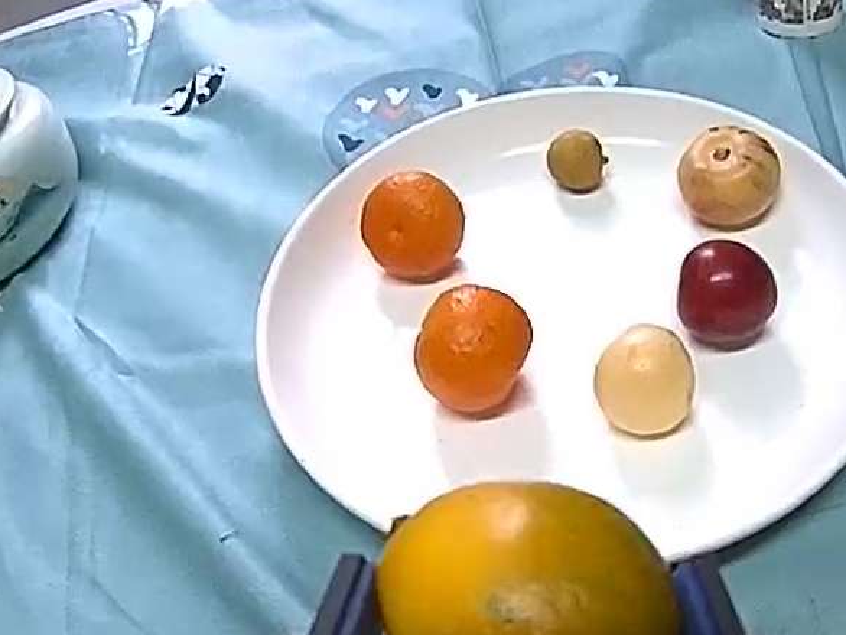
**Would taping a card over the right half of the image leave the white plate near (783, 407) mostly uncovered?**
no

**Which way should the tan round fruit near (647, 381) be pushed to move it toward the nearest side edge of the photo, left or right?**
right

